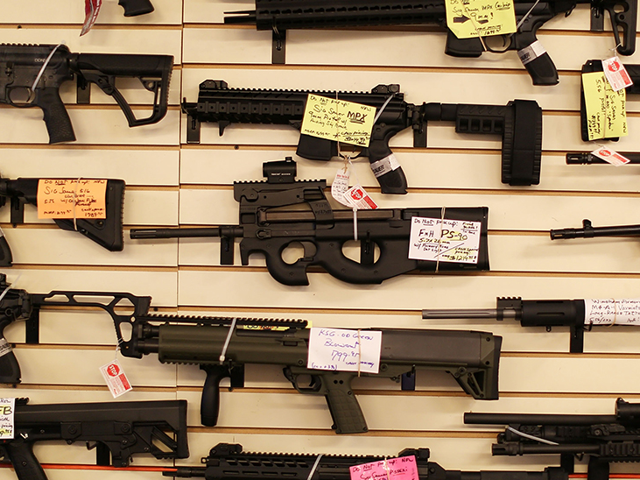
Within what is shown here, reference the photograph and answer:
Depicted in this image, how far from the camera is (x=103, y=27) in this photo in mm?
3111

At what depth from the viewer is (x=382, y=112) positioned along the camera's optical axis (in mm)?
2852

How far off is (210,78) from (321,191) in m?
0.78

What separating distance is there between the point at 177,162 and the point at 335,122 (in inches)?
31.1

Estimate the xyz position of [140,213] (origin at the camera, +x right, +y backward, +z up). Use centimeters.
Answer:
(-85, -308, 13)

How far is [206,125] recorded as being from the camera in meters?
3.04

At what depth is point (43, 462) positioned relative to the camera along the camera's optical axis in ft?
10.4

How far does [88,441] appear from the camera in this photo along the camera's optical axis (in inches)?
119

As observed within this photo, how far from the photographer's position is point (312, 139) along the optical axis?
2906mm

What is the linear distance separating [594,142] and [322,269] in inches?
56.4

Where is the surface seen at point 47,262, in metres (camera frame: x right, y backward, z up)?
(-1.30, -3.13, -0.10)

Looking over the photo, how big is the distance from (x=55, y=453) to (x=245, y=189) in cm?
157

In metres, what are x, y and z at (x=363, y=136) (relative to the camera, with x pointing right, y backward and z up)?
(0.20, -2.87, 0.48)

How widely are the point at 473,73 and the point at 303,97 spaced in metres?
0.82

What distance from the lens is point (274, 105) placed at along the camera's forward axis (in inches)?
113

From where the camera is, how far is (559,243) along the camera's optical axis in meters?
2.90

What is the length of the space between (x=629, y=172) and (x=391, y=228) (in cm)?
119

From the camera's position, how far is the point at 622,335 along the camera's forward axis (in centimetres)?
288
